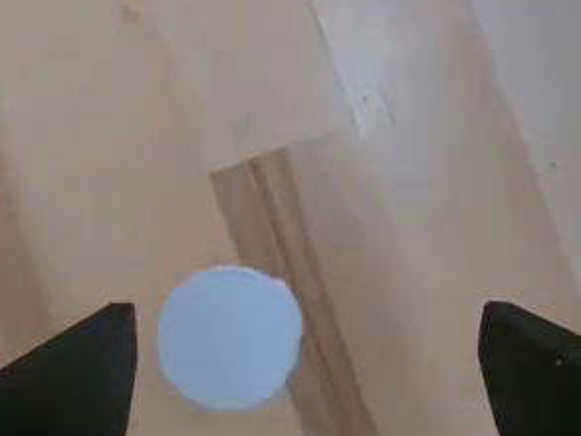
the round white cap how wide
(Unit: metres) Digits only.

0.026

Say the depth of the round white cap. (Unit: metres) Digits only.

0.116

